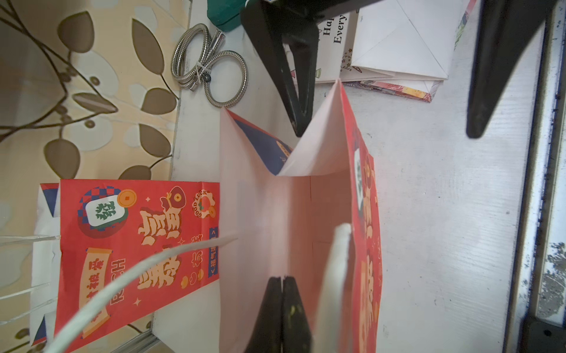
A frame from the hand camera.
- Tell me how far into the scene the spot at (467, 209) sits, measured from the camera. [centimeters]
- I'd estimate 27.0cm.
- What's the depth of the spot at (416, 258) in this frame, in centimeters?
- The spot at (416, 258) sits about 29.3cm away.
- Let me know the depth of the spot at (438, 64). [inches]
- Somewhere near 11.1in.
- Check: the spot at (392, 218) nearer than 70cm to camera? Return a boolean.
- true
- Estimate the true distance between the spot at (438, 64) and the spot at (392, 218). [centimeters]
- It comes to 22.0cm.
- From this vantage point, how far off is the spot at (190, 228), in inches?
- 15.7in from the camera.
